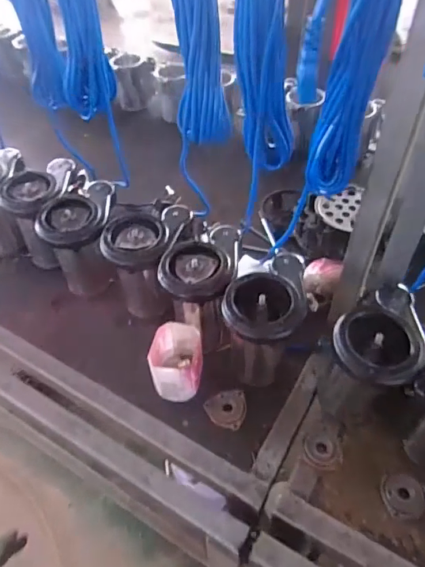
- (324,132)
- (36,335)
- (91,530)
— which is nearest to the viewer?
(324,132)

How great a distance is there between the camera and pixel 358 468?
67.0cm

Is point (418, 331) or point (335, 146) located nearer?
point (335, 146)

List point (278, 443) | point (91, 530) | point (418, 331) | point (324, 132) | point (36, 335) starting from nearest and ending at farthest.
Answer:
point (324, 132) → point (418, 331) → point (278, 443) → point (36, 335) → point (91, 530)

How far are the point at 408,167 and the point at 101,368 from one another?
0.613 m

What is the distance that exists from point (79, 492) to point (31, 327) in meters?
0.674

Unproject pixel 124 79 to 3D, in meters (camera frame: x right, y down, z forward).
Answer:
(-0.254, -0.584, 1.280)

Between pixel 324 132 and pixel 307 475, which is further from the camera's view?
pixel 307 475

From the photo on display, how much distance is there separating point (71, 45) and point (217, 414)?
1.960 feet

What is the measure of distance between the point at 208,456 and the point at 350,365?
26.3 cm

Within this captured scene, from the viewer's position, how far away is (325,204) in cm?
82.2

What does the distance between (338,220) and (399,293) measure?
0.195 meters

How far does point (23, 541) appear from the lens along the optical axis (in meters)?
0.522

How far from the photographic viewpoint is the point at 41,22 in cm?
66.3

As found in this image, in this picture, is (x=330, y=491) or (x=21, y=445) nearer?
(x=330, y=491)

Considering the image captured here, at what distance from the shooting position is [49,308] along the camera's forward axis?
2.889 feet

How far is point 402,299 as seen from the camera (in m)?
0.641

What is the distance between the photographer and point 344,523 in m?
0.622

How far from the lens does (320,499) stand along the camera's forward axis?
0.640 metres

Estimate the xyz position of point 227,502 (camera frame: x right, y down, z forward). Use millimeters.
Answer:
(24, 354, 720)

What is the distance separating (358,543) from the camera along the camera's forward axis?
0.592m

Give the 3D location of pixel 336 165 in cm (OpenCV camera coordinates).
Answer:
(15.3, -14.5, 54.8)

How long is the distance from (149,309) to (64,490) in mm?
766
